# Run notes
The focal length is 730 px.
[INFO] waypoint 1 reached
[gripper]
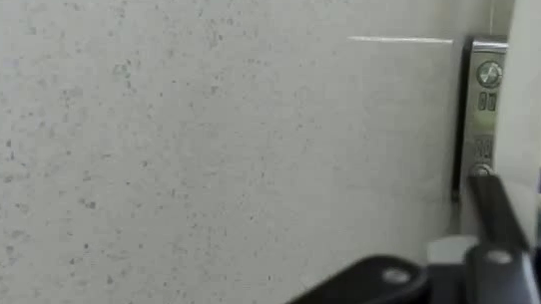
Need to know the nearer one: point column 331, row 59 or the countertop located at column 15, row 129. countertop located at column 15, row 129
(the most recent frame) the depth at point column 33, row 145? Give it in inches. 10.5
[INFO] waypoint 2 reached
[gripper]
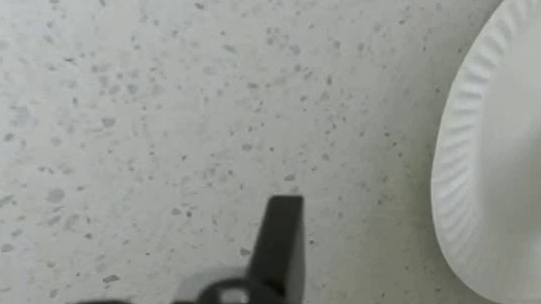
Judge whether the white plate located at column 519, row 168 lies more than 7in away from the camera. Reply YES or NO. YES
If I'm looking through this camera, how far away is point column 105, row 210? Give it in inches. 11.0
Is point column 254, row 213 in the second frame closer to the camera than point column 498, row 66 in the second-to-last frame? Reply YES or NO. YES
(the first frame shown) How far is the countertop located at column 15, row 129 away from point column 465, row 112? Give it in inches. 35.2
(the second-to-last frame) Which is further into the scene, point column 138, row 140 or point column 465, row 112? point column 465, row 112
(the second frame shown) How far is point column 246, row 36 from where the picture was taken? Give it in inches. 11.0
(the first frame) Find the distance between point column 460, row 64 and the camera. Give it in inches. 41.7
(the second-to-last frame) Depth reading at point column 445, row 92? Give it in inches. 38.7
